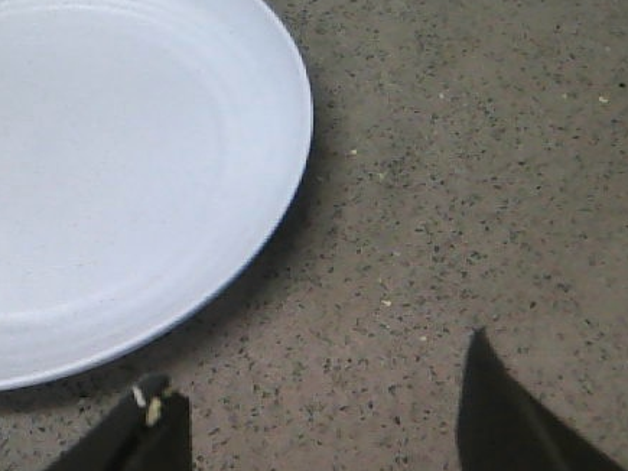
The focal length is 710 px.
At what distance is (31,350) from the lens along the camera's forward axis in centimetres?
24.3

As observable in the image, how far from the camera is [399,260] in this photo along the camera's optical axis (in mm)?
276

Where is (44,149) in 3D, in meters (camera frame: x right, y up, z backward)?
(-0.113, 0.036, -0.298)

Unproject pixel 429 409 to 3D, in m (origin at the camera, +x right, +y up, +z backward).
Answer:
(0.039, -0.059, -0.244)

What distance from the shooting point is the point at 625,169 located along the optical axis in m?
0.305

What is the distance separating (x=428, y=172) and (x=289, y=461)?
134 millimetres

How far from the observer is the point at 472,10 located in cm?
35.8

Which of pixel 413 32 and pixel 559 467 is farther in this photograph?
pixel 413 32

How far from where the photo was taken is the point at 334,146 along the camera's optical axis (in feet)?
1.012

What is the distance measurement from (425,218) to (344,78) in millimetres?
85

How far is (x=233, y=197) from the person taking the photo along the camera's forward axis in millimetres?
284

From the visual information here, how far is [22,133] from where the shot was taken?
0.990ft

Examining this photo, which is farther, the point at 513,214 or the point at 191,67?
the point at 191,67

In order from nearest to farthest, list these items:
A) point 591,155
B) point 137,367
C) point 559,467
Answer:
1. point 559,467
2. point 137,367
3. point 591,155

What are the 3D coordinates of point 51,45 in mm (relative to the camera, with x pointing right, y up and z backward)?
(-122, 88, -328)

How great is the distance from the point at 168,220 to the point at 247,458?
0.327 feet

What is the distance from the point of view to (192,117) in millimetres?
309

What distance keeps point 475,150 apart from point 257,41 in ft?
0.348

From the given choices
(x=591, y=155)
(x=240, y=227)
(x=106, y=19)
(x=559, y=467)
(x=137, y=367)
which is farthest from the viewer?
(x=106, y=19)

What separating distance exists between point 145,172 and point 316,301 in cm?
9.2

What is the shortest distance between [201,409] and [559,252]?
0.491 feet

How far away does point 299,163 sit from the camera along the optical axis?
10.52 inches

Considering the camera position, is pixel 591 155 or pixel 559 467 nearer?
pixel 559 467
